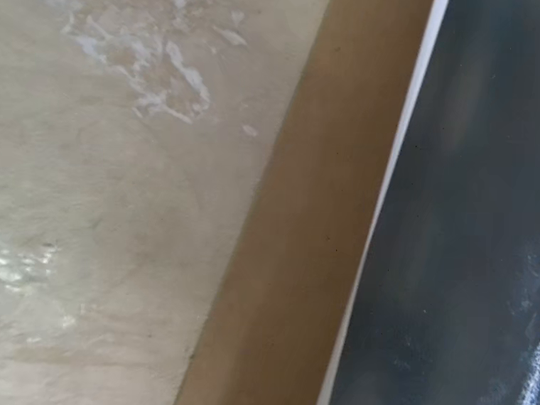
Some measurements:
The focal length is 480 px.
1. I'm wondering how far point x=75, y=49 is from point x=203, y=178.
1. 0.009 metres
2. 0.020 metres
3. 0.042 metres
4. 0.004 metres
3
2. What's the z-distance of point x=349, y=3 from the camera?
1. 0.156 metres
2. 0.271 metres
1
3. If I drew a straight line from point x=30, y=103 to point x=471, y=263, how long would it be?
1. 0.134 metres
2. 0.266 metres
1
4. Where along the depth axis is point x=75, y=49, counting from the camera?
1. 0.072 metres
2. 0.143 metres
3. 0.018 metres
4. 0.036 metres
2
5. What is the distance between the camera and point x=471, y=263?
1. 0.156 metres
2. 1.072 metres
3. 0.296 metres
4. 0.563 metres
1
